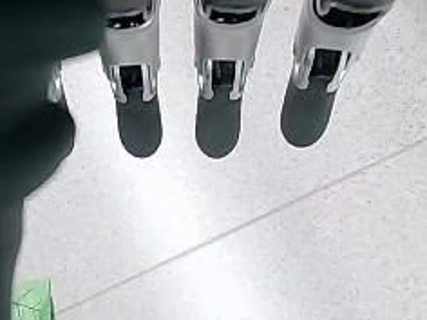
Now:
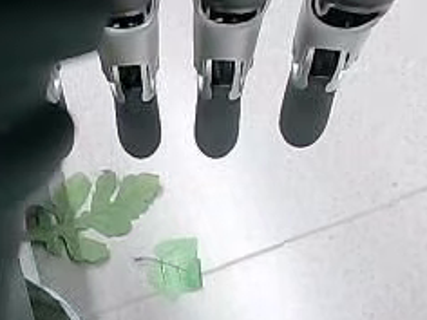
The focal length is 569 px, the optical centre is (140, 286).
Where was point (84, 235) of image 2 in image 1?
out of view
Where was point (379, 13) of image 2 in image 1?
on the gripper
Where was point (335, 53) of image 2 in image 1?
on the gripper
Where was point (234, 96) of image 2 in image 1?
on the gripper
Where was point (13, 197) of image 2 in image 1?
on the gripper
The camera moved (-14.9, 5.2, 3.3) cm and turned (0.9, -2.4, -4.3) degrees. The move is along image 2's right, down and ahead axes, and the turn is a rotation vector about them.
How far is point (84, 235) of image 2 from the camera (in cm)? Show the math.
Same point in image 1: out of view, so can't triangulate
Estimated depth ≈ 72.7 cm
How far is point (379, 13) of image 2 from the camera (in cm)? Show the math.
Same point in image 1: it moves with the camera, so can't triangulate
Estimated depth ≈ 13.2 cm
